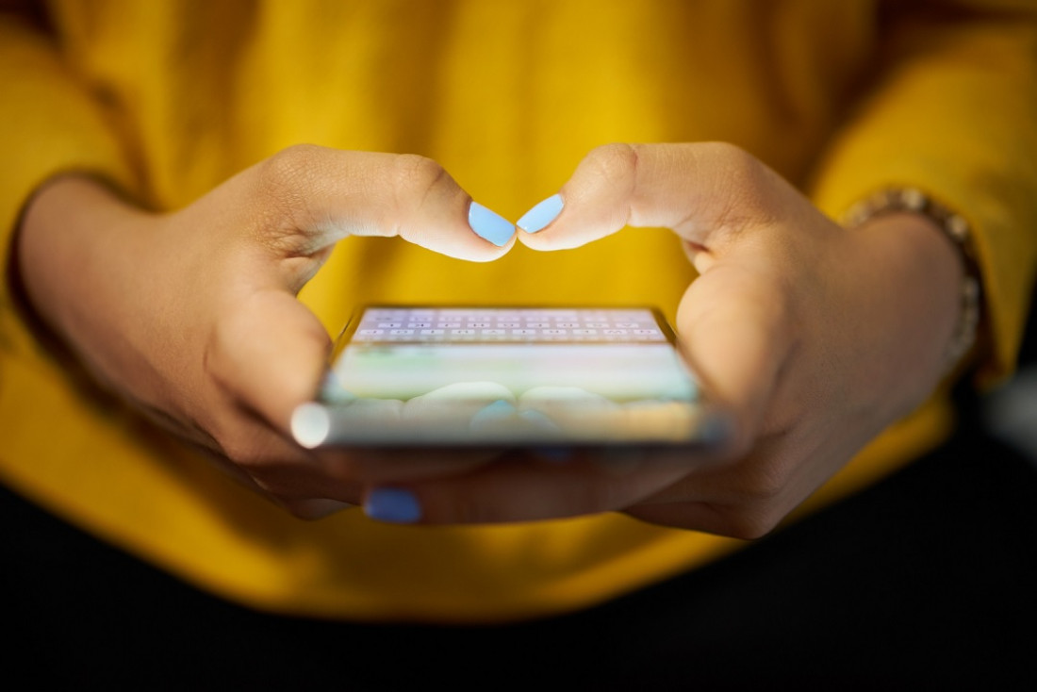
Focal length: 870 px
Input: Do you think the gold beaded bracelet seen at [954, 236] or the smartphone is closer to the camera?
Output: The smartphone
